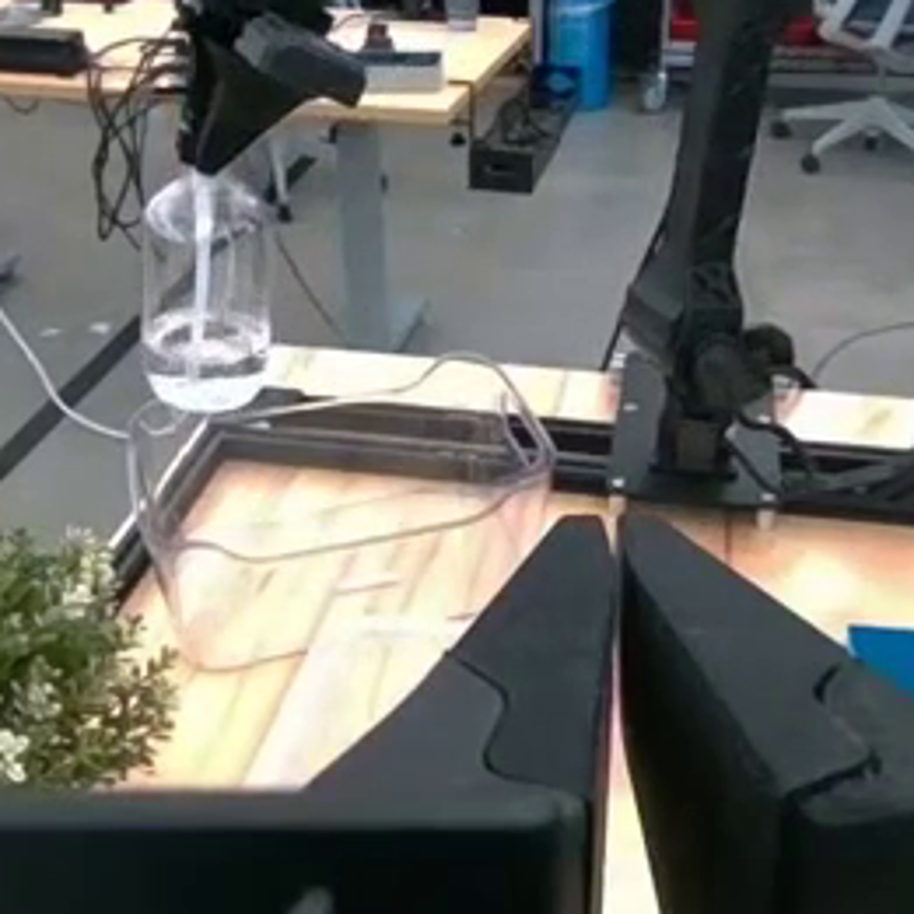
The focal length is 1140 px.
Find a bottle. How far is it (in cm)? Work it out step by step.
Pixel: (204, 344)
Edge pixels: (146, 291), (269, 294)
Apparent span = sqrt((269 - 146)^2 + (294 - 291)^2) = 123 px
Actual span: about 6.9 cm
Depth = focal length * actual span / apparent span = 1140 * 6.9 / 123 = 64.0 cm
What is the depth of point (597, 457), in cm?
86.9
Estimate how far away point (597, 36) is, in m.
4.190
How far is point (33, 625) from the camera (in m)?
0.454
